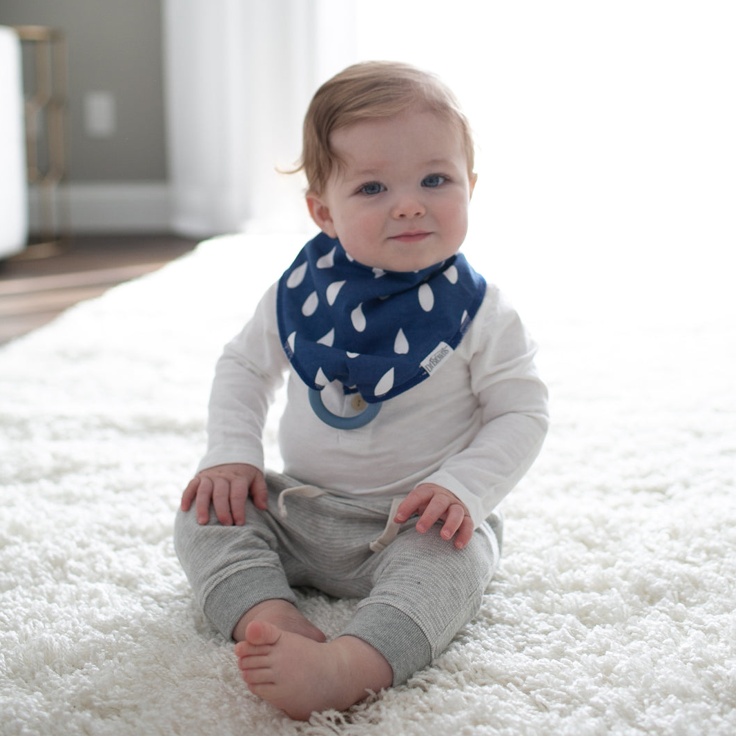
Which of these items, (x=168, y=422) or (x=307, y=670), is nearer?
(x=307, y=670)

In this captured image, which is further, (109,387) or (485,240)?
(485,240)

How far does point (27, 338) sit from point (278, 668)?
1.24 meters

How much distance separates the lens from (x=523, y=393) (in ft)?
2.65

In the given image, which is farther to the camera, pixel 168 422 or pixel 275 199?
pixel 275 199

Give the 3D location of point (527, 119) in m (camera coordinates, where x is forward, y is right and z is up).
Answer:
(2.78, 0.49, 0.77)

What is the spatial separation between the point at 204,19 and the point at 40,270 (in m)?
1.14

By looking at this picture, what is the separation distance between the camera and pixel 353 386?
823mm

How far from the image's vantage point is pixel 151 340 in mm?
1683

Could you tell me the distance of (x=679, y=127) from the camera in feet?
8.93

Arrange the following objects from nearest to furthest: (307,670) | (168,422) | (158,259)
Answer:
(307,670) → (168,422) → (158,259)

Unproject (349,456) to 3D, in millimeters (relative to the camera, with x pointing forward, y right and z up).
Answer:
(829, -17, -81)

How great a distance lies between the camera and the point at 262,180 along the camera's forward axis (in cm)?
308

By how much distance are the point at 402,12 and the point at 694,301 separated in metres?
1.43

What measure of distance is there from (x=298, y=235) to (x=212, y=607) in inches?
93.8

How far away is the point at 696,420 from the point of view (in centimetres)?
122

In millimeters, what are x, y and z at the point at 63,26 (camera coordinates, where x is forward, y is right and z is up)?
(3227, -1093, 1224)

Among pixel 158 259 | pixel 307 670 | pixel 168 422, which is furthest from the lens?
pixel 158 259

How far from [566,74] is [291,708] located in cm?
246

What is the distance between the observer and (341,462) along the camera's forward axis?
32.7 inches

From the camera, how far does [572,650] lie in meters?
0.70

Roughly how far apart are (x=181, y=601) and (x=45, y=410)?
23.3 inches

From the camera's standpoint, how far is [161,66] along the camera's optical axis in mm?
3296
